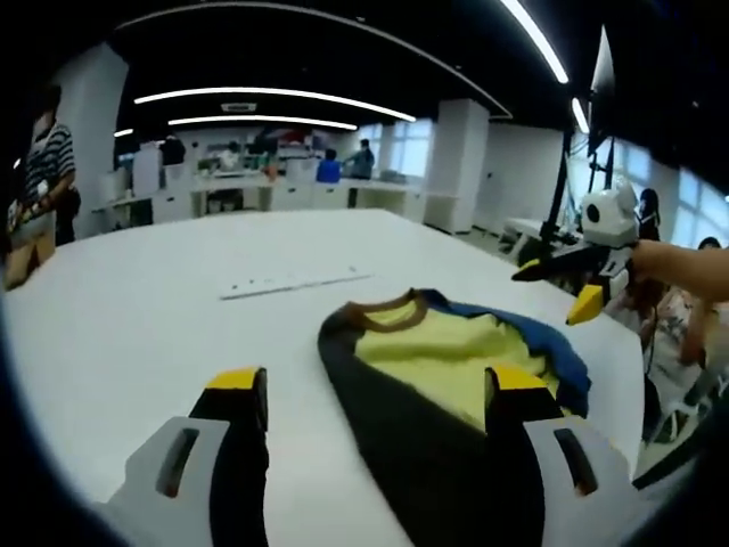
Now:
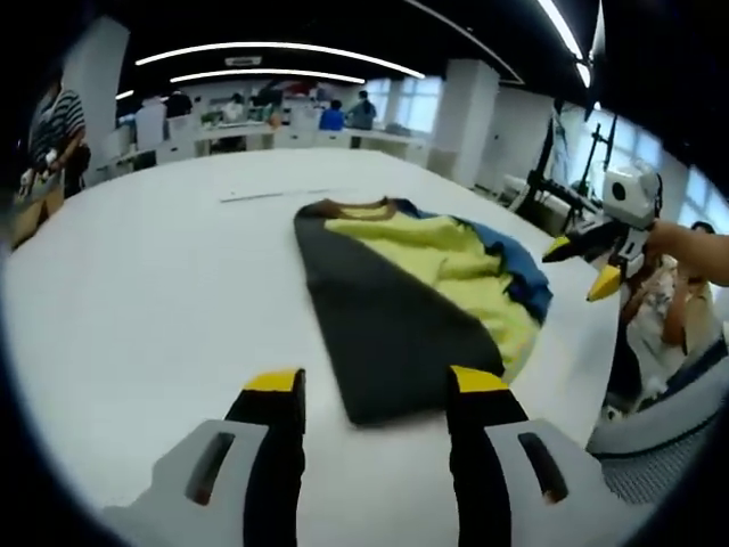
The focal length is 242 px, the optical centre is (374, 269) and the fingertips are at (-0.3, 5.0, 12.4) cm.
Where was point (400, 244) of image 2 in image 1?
[439, 360]
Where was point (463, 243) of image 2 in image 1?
[504, 346]
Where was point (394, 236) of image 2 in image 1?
[433, 353]
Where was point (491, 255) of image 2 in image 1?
[535, 358]
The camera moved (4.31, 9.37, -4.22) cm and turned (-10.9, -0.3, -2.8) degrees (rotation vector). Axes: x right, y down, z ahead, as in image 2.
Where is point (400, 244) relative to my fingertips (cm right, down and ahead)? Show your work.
Same point in image 1: (439, 360)
Lens distortion: too large to triangulate
Estimated depth ≈ 32.8 cm
Right of the camera = (x - centre x) · depth / focal length = (400 - 374) · 32.8 / 242 = 3.5 cm
Down from the camera = (y - centre y) · depth / focal length = (244 - 269) · 32.8 / 242 = -3.4 cm
From the fingertips = (right, down, depth) - fingertips = (3.5, -3.4, 32.8) - (-0.3, 5.0, 12.4) = (3.8, -8.4, 20.4) cm
Between the fingers? no
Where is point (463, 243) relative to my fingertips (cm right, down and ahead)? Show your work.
Same point in image 1: (504, 346)
Lens distortion: too large to triangulate
Estimated depth ≈ 33.4 cm
Right of the camera ≈ 12.8 cm
Down from the camera ≈ -3.7 cm
From the fingertips = (right, down, depth) - fingertips = (12.8, -3.7, 33.4) - (-0.3, 5.0, 12.4) = (13.1, -8.7, 21.0) cm
Between the fingers? no
